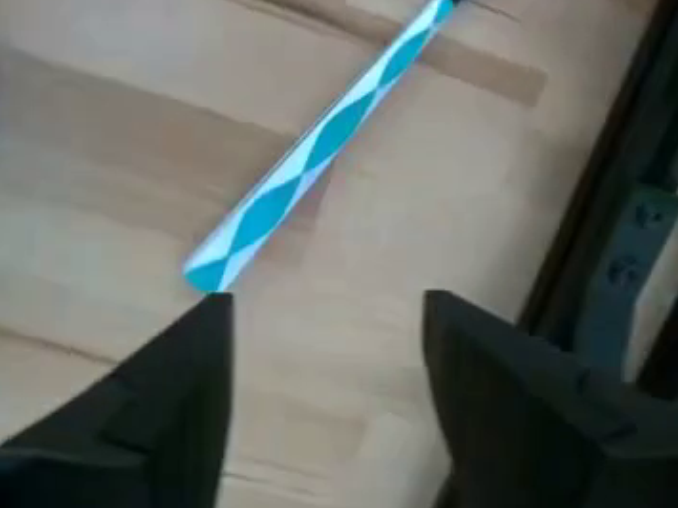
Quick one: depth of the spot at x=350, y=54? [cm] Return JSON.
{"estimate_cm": 19.2}

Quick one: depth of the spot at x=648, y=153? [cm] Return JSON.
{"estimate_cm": 19.8}

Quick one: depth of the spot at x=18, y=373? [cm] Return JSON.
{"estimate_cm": 21.2}

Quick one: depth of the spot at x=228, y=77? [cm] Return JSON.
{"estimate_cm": 18.9}

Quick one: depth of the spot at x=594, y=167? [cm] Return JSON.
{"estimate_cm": 21.1}

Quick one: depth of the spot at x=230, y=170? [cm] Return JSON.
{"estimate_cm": 19.9}

